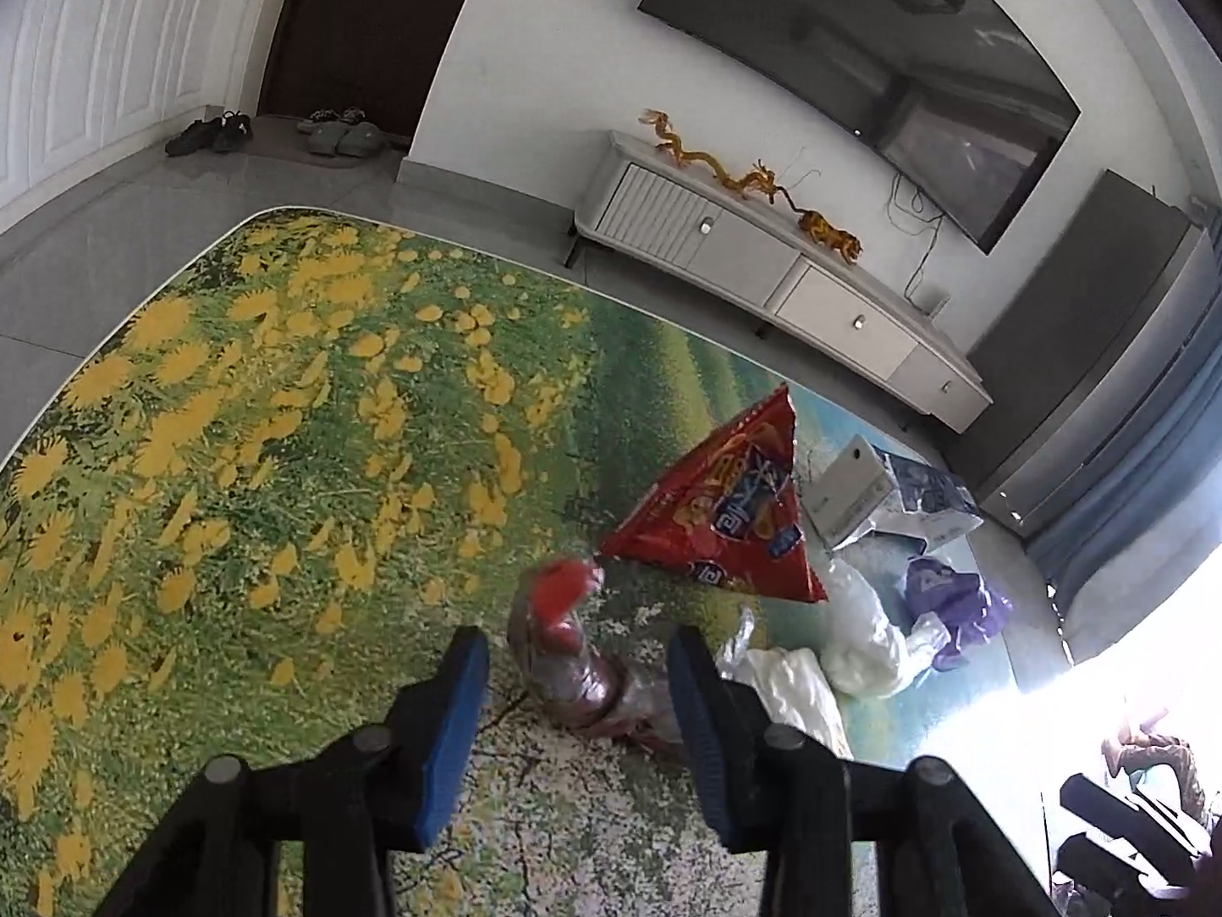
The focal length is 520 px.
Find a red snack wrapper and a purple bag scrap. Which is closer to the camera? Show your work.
Red snack wrapper: pixel (720, 518), depth ≈ 19.1 cm
Purple bag scrap: pixel (974, 614), depth ≈ 21.3 cm
Depths: 19.1 < 21.3
Answer: red snack wrapper
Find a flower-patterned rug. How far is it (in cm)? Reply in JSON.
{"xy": [316, 461], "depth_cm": 16.4}
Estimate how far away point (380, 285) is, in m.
0.239
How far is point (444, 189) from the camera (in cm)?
144.0
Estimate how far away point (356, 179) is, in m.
1.341
